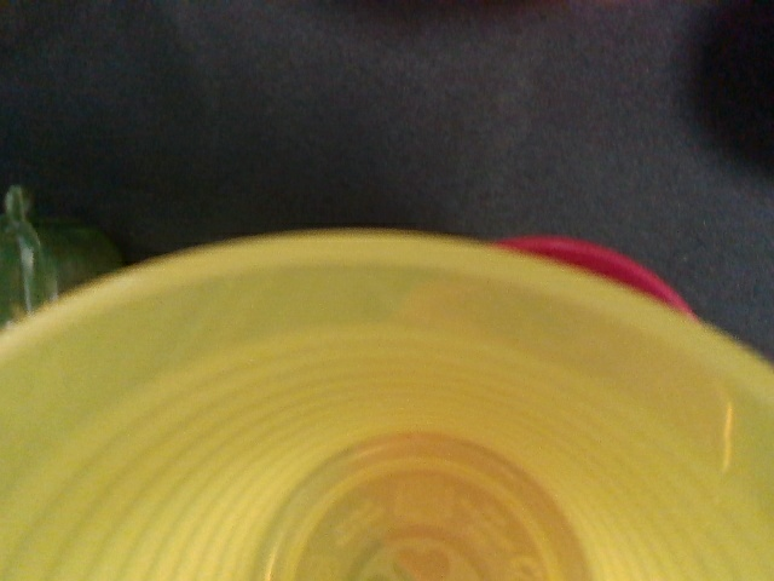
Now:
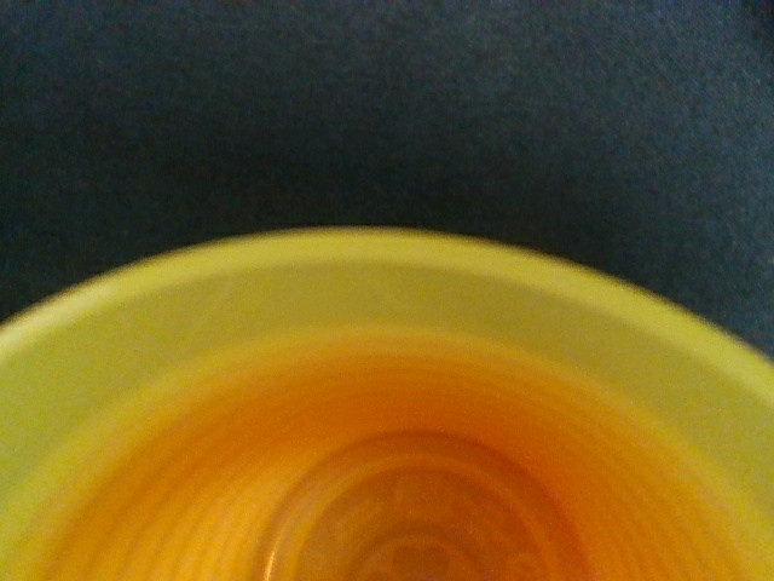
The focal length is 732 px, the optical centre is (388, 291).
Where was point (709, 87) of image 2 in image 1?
[650, 146]
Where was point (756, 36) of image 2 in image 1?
[682, 115]
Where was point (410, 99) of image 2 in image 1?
[461, 143]
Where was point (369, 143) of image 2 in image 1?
[434, 169]
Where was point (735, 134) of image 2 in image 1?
[665, 176]
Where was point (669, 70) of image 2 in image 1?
[625, 134]
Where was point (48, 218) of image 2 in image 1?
[230, 206]
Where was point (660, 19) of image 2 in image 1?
[622, 102]
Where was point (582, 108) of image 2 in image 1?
[569, 154]
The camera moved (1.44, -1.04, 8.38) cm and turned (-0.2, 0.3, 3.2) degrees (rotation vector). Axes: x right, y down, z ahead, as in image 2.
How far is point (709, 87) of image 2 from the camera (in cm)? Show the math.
In image 1: (650, 146)
Lens distortion: small
Without the rotation = (650, 146) rotated by (0.2, -0.3, -3.2) degrees = (637, 129)
Disparity in x = 637 - 709 = -72 px
Pixels from centre = 637 - 388 = 249 px
Depth = (focal length × move right - pixels from centre × move ahead) / disparity = (732 × 1.44 - 249 × 8.38) / (-72) = (1054.08 - 2086.62) / (-72) = -1032.54 / (-72) = 14.3 cm
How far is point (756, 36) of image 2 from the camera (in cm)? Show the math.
In image 1: (682, 115)
Lens distortion: small
Without the rotation = (682, 115) rotated by (0.2, -0.3, -3.2) degrees = (667, 97)
Disparity in x = 667 - 756 = -89 px
Pixels from centre = 667 - 388 = 279 px
Depth = (focal length × move right - pixels from centre × move ahead) / disparity = (732 × 1.44 - 279 × 8.38) / (-89) = (1054.08 - 2338.02) / (-89) = -1283.94 / (-89) = 14.4 cm
